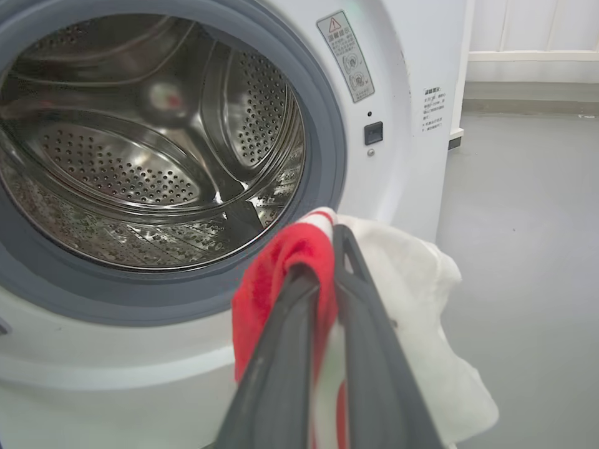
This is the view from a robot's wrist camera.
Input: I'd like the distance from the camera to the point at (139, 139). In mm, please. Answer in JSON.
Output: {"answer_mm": 629}
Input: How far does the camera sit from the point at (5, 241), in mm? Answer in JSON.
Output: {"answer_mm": 278}
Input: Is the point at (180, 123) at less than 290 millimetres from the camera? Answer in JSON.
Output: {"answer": false}
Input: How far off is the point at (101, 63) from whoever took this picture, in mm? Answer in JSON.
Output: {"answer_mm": 537}
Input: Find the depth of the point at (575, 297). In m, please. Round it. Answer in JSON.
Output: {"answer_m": 0.59}
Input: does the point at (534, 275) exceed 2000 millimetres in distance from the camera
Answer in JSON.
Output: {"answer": false}
